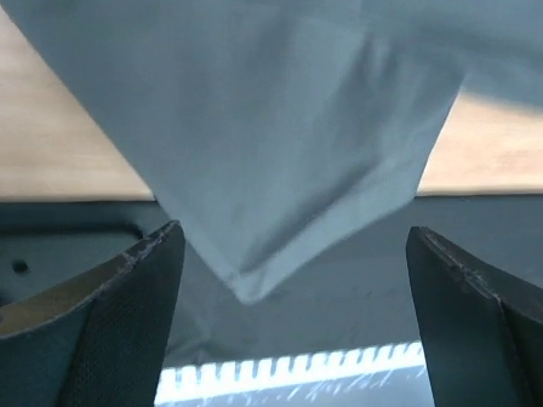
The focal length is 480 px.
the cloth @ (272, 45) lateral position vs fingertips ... left 0.4 in
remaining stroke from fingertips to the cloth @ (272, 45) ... 3.4 in
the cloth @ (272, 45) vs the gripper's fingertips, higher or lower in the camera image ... higher
